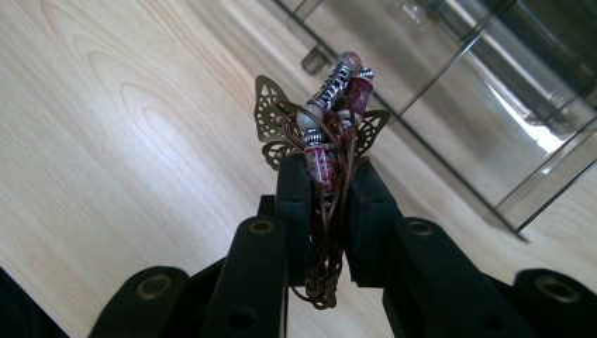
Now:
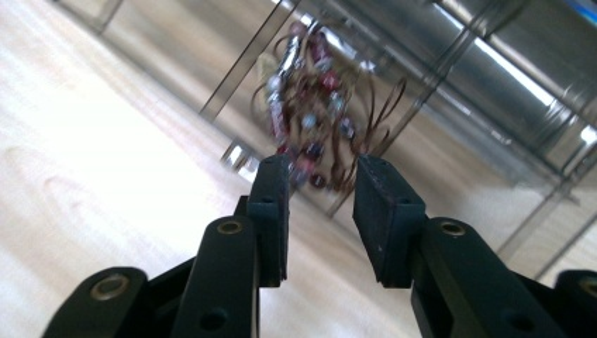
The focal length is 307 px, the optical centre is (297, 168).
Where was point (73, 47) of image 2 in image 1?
out of view
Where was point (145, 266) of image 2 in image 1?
[205, 169]
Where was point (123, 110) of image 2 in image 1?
[199, 27]
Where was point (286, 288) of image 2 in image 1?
hidden
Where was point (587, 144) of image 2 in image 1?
out of view
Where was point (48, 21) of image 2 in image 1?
out of view
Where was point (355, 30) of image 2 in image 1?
out of view
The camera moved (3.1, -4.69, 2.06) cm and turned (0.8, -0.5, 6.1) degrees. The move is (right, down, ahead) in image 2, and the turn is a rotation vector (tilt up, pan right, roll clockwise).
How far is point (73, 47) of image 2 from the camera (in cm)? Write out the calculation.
Same point in image 1: out of view, so can't triangulate
Estimated depth ~ 17.8 cm
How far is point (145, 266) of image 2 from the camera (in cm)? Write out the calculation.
Same point in image 1: (205, 169)
Lens distortion: small
Without the rotation = (205, 169) rotated by (-0.8, 0.5, -6.1) degrees = (209, 183)
Shift in y = 183 - 266 = -83 px
Pixels from centre = 183 - 168 = 15 px
Depth = (focal length * move down - pixels from centre * move ahead) / shift = (307 * (-4.69) - 15 * 2.06) / (-83) = (-1439.83 - 30.9) / (-83) = -1470.73 / (-83) = 17.7 cm
